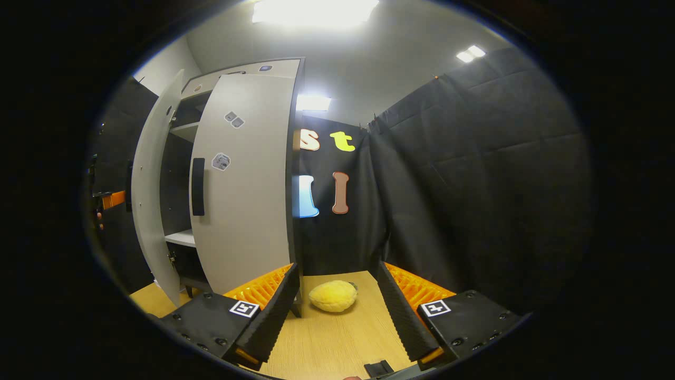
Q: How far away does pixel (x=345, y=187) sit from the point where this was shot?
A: 110.6 cm.
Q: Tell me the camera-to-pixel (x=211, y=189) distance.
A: 33.7 cm.
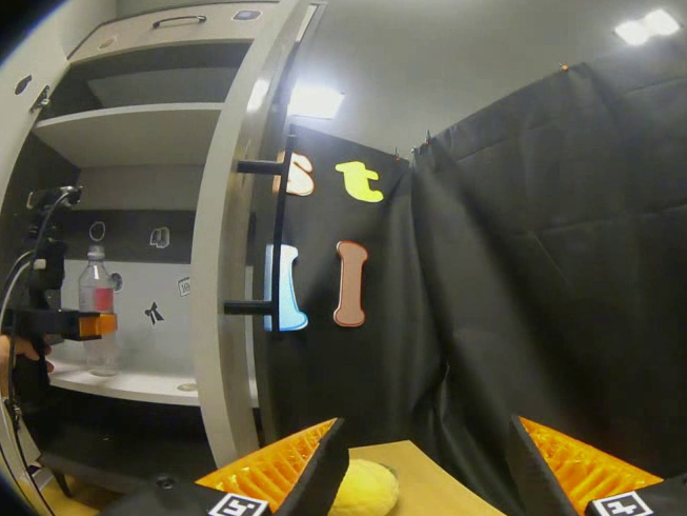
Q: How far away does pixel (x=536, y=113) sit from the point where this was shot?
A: 87.5 cm.
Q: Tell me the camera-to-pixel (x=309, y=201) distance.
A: 110.3 cm.
